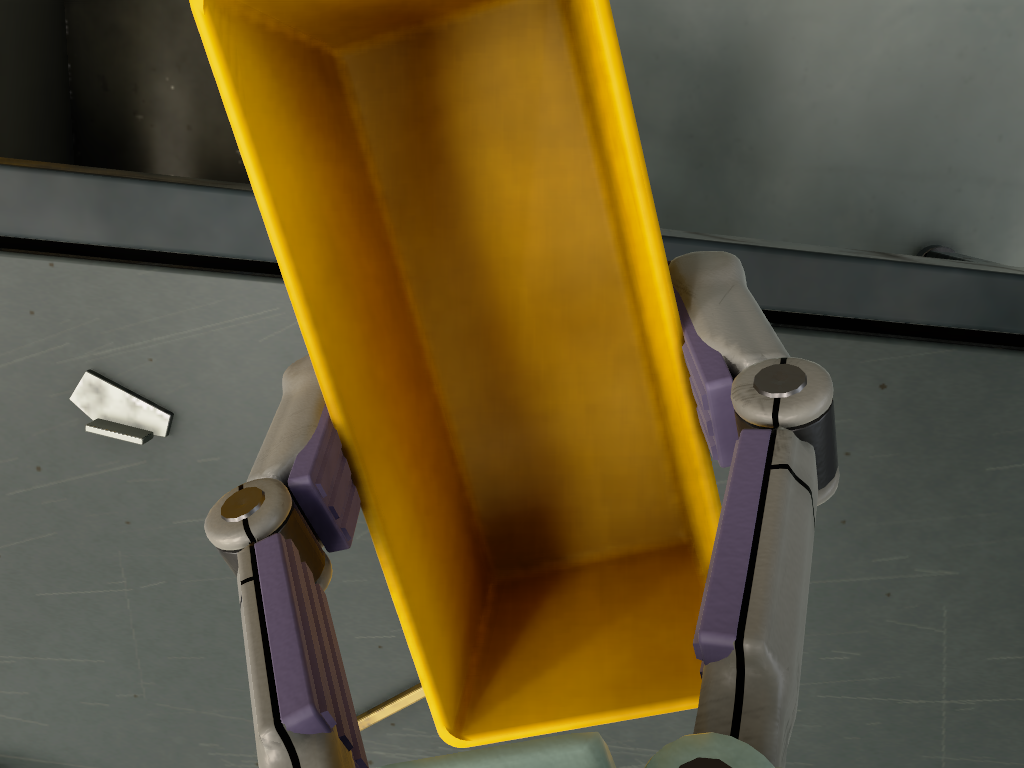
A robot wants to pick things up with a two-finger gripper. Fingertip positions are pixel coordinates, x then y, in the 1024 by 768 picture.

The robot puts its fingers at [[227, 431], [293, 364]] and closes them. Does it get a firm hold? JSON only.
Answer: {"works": false, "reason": "misses"}

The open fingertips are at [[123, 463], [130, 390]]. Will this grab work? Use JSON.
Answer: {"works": true}

